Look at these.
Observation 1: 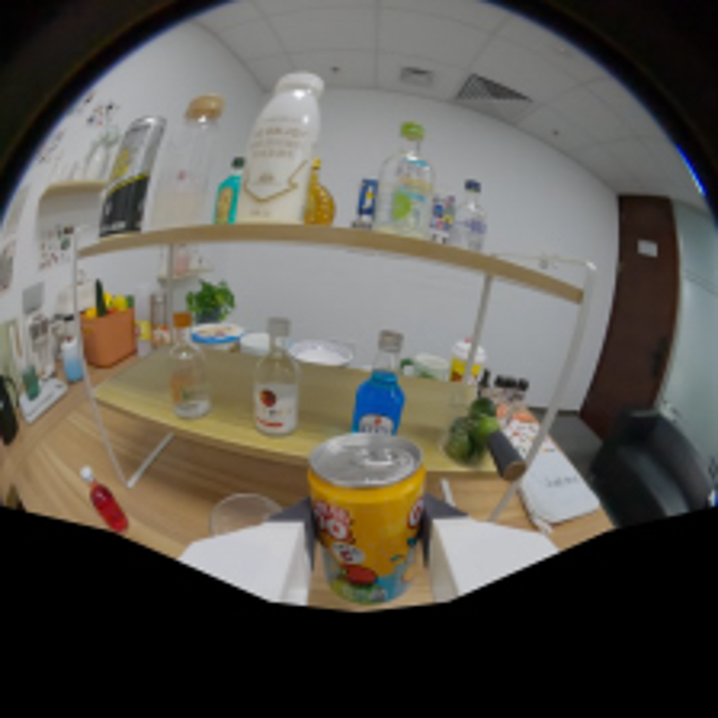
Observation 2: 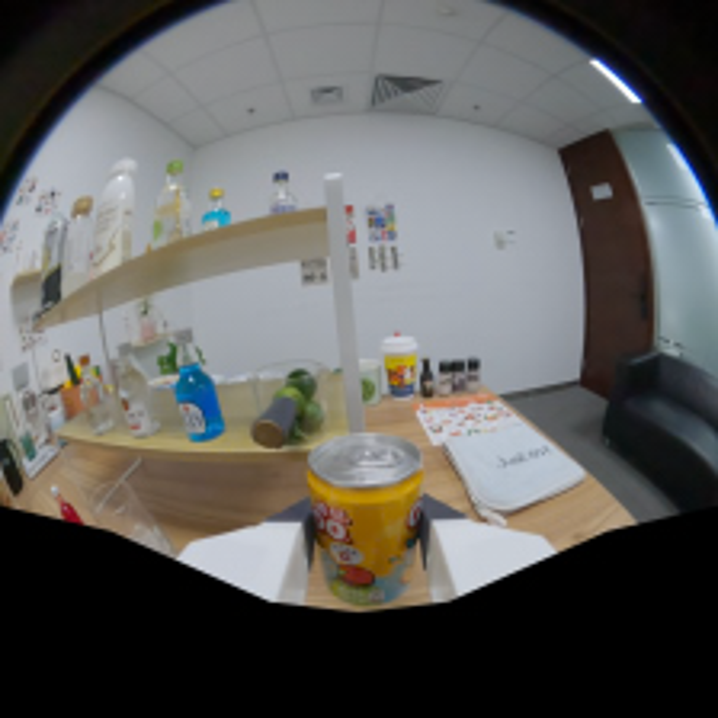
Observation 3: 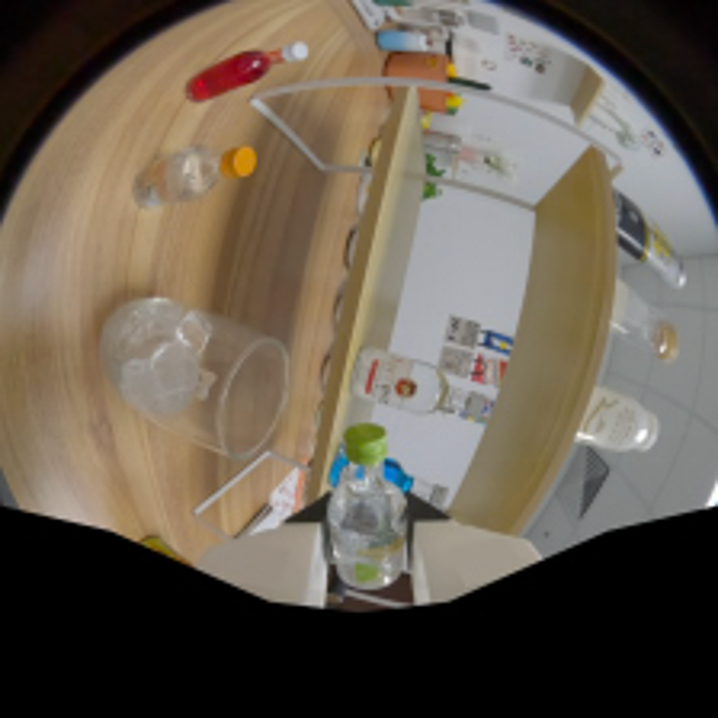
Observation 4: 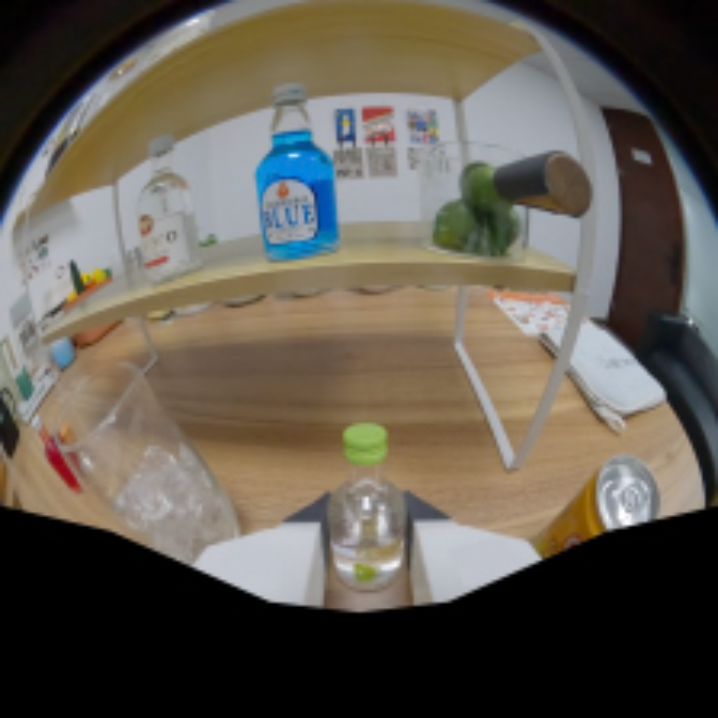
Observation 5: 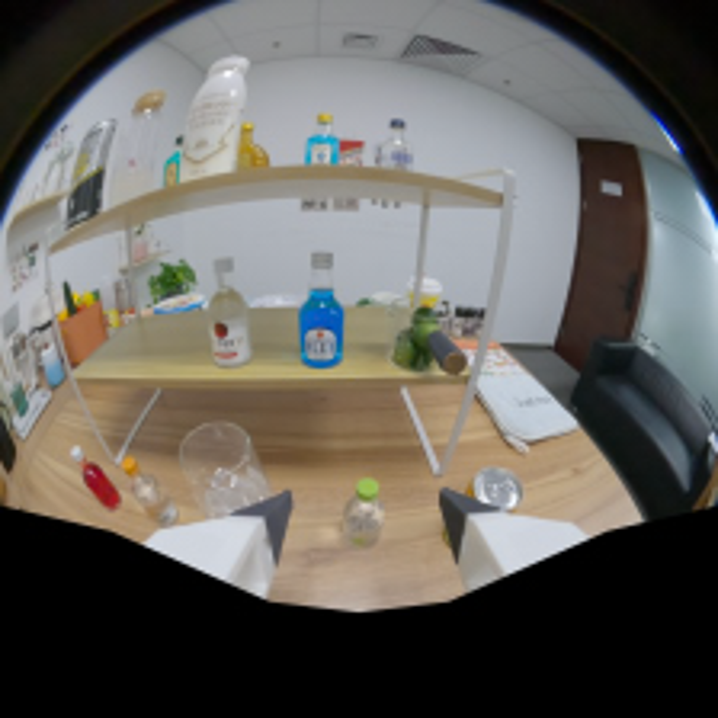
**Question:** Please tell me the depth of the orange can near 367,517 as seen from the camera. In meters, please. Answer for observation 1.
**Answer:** 0.090

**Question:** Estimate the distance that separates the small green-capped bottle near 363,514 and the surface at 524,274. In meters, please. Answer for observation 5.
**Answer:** 2.627

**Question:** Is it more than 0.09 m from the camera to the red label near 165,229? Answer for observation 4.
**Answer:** Yep

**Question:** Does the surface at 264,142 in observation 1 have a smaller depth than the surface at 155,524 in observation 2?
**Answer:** Yep

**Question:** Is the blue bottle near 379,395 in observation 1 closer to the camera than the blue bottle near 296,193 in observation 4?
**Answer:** Nope

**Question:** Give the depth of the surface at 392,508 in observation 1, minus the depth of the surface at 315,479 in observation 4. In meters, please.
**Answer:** -0.112

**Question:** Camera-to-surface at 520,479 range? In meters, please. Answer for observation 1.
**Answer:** 0.216

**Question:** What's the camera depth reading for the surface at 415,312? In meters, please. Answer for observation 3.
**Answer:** 1.941

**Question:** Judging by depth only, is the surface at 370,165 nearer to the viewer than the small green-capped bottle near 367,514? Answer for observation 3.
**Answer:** Nope

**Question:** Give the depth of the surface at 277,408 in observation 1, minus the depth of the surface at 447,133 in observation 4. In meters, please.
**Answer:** -1.113

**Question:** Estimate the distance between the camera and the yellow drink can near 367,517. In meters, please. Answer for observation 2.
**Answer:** 0.089

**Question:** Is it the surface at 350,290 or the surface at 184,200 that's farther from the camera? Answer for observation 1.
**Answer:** surface at 350,290

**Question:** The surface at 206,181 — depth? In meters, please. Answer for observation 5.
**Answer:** 0.145

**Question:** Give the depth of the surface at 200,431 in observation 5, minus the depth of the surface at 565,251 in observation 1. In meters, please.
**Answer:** -1.577

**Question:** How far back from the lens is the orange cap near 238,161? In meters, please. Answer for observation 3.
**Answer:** 0.104

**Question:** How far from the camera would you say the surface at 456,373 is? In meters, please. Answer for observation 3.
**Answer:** 1.944

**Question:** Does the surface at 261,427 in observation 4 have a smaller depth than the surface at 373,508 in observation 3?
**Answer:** Nope

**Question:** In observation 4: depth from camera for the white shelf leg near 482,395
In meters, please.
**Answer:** 0.261

